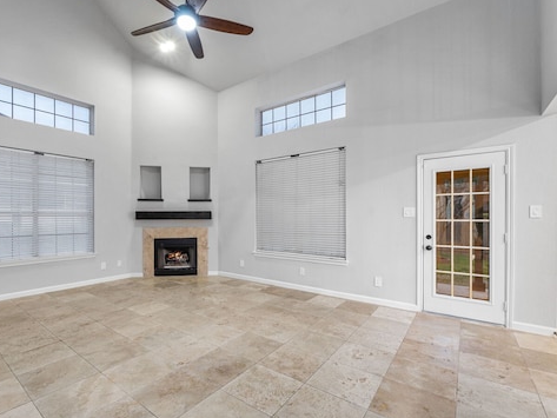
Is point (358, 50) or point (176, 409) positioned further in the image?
point (358, 50)

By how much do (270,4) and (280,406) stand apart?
4.84m

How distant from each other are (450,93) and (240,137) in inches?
131

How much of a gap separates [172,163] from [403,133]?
4071 mm

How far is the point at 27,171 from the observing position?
4.10m

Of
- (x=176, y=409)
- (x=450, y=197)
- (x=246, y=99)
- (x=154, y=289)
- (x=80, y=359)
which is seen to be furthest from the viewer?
(x=246, y=99)

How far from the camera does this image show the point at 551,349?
2997 mm

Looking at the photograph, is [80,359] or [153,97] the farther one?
[153,97]

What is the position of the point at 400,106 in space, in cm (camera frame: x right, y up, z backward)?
(154, 131, -407)

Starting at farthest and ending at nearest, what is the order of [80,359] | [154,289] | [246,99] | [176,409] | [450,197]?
[246,99] → [154,289] → [450,197] → [80,359] → [176,409]

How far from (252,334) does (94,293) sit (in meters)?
2.85

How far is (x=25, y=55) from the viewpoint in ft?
13.4

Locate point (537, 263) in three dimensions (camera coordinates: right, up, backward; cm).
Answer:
(266, -58, -338)

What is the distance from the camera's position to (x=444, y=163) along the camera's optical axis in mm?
3818

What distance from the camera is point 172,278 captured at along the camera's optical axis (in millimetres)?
5430

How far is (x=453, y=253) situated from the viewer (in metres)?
3.77

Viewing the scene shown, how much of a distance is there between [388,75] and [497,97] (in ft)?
4.10

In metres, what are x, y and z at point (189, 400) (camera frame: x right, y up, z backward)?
(-0.60, -1.28, -1.85)

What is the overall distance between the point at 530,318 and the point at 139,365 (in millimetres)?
3949

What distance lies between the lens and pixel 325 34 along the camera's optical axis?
4478 millimetres

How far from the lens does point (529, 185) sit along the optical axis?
342 centimetres

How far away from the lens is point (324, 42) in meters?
4.59

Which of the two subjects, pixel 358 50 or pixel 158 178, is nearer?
pixel 358 50
